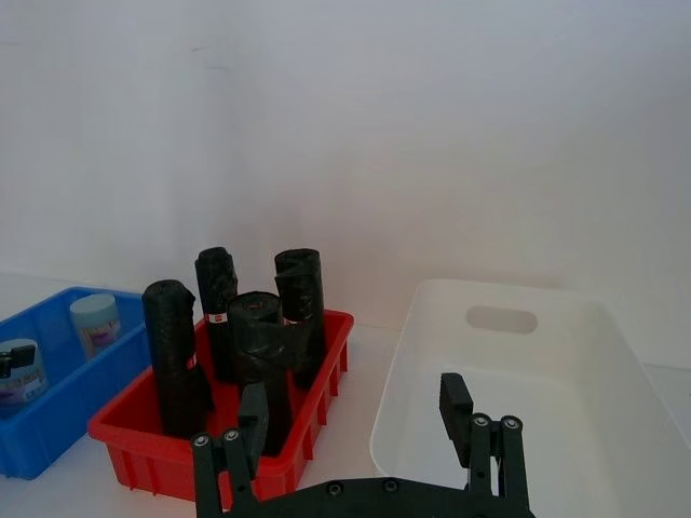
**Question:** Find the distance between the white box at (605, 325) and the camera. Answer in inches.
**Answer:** From the lens, the white box at (605, 325) is about 16.2 in away.

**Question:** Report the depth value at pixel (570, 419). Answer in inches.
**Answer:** Pixel (570, 419) appears at a camera distance of 16.6 in.

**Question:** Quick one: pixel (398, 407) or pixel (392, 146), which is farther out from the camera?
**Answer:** Between pixel (392, 146) and pixel (398, 407), the more distant from the lens is pixel (392, 146).

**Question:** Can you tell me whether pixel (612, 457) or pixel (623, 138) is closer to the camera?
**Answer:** From the camera's viewpoint, the closer of pixel (612, 457) and pixel (623, 138) is pixel (612, 457).

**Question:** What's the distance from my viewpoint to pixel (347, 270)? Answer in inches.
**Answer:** The distance between the lens and pixel (347, 270) is 23.6 in.

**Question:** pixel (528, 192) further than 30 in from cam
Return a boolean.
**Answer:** False

